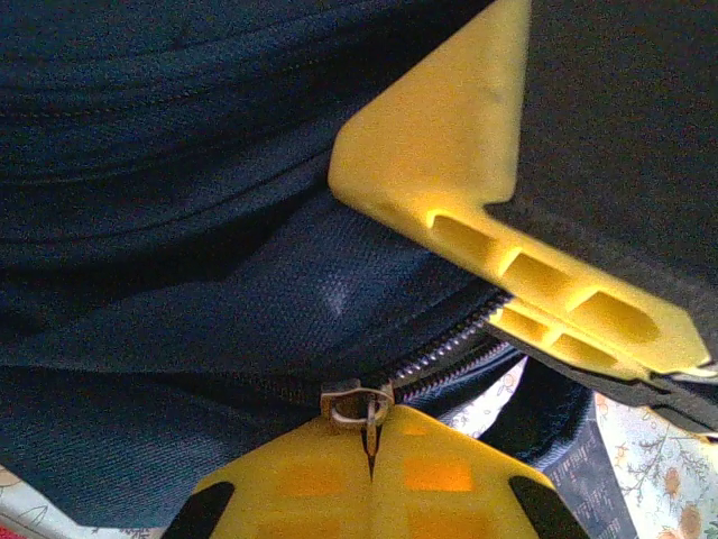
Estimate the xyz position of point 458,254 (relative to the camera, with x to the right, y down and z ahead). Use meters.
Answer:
(0.014, -0.002, 0.065)

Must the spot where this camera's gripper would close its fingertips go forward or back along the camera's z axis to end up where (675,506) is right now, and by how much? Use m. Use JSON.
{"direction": "forward", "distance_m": 0.262}

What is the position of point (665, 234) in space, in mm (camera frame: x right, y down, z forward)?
(30, -4, 43)

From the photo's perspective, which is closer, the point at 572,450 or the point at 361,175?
the point at 361,175

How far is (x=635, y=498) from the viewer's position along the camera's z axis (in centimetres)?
33.7

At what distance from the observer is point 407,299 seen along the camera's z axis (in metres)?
0.079

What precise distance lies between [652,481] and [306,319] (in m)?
0.401

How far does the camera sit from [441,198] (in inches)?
2.20

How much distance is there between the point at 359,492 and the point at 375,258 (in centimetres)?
3.6

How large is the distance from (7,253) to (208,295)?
0.041m

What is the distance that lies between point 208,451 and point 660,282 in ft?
0.272

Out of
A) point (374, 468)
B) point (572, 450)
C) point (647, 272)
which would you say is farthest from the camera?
point (572, 450)

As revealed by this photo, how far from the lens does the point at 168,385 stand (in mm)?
87

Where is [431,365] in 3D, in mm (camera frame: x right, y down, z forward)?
(14, 19, 89)

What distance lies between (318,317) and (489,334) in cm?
4.1

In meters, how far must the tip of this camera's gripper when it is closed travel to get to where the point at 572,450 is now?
0.269

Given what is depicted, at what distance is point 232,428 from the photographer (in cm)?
8.8

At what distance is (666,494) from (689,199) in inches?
16.63

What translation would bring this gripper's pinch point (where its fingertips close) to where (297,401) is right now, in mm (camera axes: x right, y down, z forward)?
(-14, -9, -11)

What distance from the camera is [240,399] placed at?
0.287 ft

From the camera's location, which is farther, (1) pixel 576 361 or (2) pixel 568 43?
(1) pixel 576 361

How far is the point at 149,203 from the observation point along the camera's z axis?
0.280 ft

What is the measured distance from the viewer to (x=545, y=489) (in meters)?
0.061

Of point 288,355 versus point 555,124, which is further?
point 288,355

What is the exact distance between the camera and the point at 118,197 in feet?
0.282

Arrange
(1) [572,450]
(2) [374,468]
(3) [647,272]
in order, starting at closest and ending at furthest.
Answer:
(3) [647,272]
(2) [374,468]
(1) [572,450]

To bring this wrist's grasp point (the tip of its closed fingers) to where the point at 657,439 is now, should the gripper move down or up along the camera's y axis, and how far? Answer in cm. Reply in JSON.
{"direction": "down", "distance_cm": 10.7}
